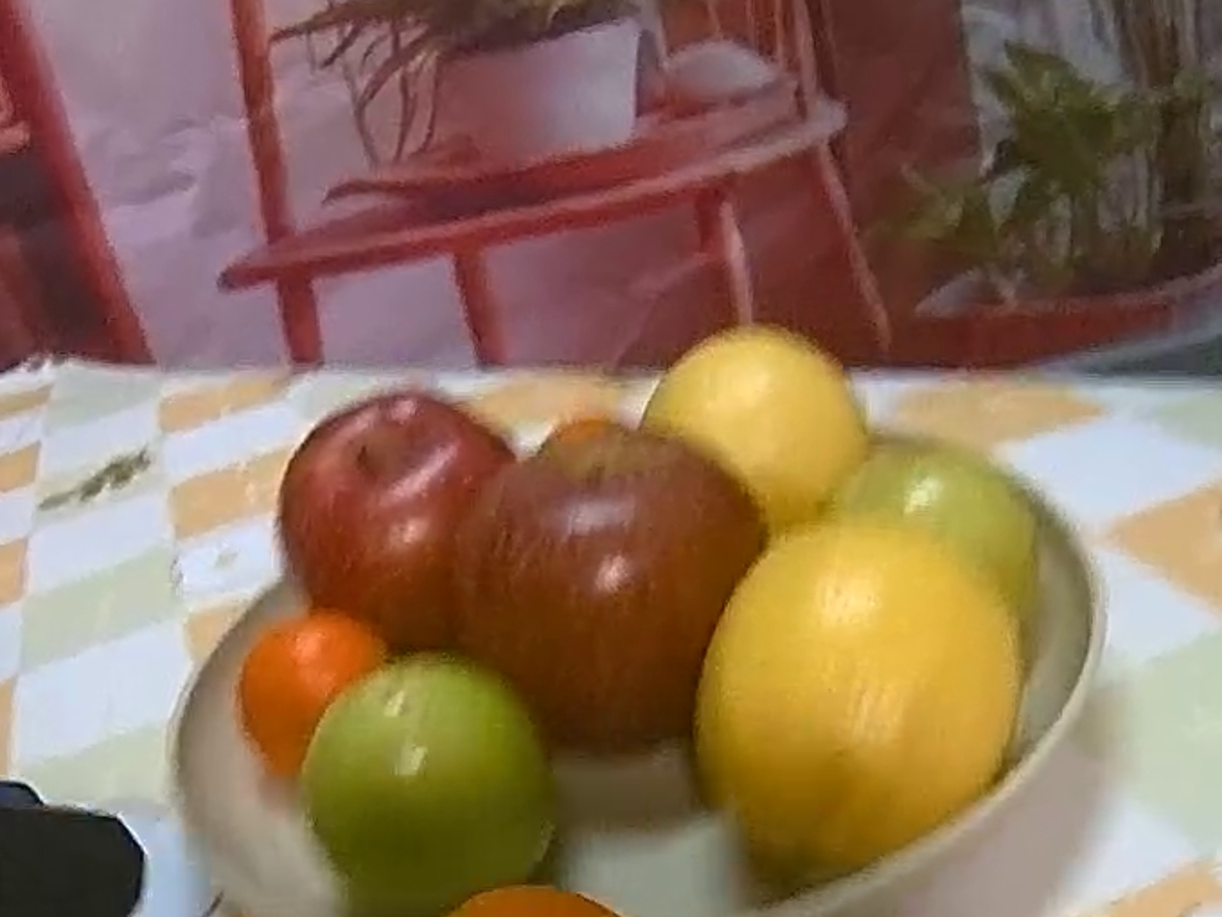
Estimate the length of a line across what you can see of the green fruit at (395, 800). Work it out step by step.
True span ≈ 4.3 cm
Edge pixels: (318, 839), (537, 731)
Span in pixels = √((537 − 318)² + (839 − 731)²) = 244 px
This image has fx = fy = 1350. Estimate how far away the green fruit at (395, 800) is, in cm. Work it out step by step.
Distance from the camera = focal length × true span / span in pixels = 1350 × 4.3 / 244 = 23.8 cm
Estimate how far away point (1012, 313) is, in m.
1.030
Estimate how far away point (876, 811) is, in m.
0.204
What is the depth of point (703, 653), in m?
0.245
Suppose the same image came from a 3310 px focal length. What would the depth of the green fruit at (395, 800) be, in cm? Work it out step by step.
Distance from the camera = focal length × true span / span in pixels = 3310 × 4.3 / 244 = 58.3 cm
